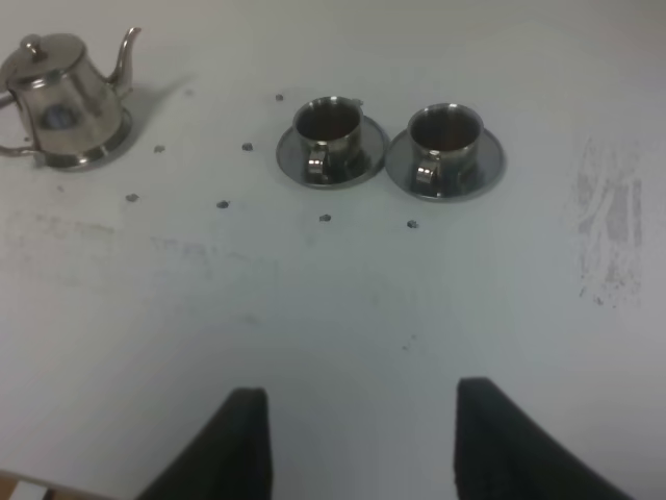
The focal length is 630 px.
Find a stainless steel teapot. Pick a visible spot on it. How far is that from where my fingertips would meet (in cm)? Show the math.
Where the fingertips would meet: pixel (348, 409), depth ~ 12.0 cm
Stainless steel teapot: pixel (75, 119), depth ~ 53.5 cm
Forward = object depth - fingertip depth = 53.5 - 12.0 = 41.5 cm
Right of the fingertips ~ -22.0 cm
Down from the fingertips ~ -14.0 cm
Total distance = sqrt(forward**2 + right**2 + down**2) = sqrt(41.5**2 + (-22.0)**2 + (-14.0)**2) = 49.0 cm
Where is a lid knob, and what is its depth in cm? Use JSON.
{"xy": [31, 42], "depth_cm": 51.5}
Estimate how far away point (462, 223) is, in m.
0.479
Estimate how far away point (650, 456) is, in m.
0.355
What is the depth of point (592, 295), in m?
0.426
